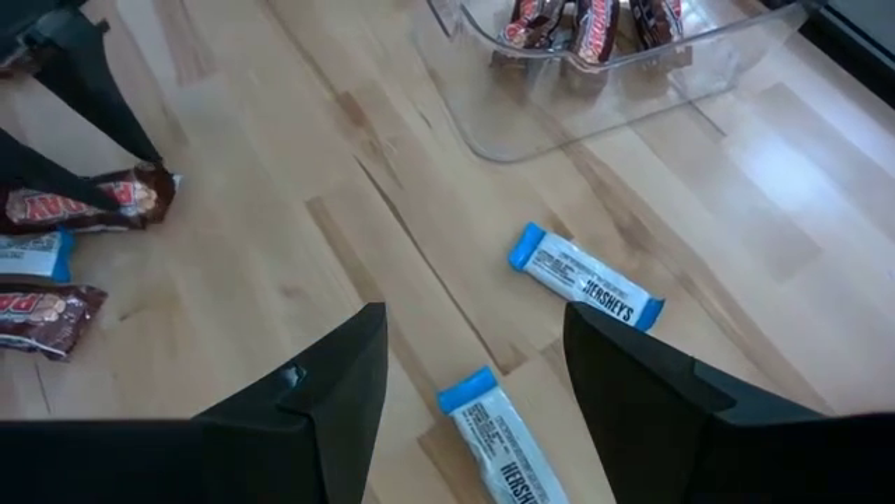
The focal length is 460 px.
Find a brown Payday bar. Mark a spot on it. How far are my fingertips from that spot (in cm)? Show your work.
Where the fingertips would meet: at (489, 327), depth ≈ 10.9 cm
Brown Payday bar: at (48, 314), depth ≈ 23.5 cm
Ahead = object depth − fingertip depth = 23.5 − 10.9 = 12.6 cm
Right of the fingertips ≈ -21.7 cm
Down from the fingertips ≈ 1.5 cm
Total distance = √(ahead² + right² + down²) = √(12.6² + (-21.7)² + 1.5²) = 25.1 cm
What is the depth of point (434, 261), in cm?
27.5
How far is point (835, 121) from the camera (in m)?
0.330
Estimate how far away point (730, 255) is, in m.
0.286
